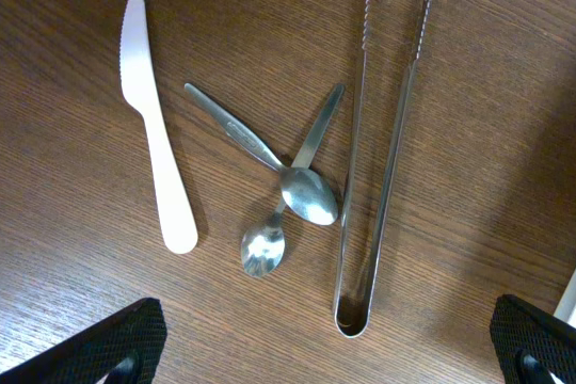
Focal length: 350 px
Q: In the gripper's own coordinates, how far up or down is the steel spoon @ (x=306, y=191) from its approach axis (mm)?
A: Down 24 mm.
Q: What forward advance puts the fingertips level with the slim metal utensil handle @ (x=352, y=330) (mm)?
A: 95 mm.
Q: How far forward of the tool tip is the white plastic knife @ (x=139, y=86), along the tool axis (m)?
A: 0.163 m.
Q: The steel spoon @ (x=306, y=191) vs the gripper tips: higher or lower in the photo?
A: Higher.
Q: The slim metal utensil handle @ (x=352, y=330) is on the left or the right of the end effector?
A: Right.
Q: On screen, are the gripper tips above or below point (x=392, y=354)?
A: Above.
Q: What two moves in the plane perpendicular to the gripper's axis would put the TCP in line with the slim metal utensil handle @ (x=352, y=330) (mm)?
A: Right 15 mm; down 110 mm.
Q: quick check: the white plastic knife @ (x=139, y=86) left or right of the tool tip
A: Left.
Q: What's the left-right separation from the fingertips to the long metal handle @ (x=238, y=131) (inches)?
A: Left 2.4 in.
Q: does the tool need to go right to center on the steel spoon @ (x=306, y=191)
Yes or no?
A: No.
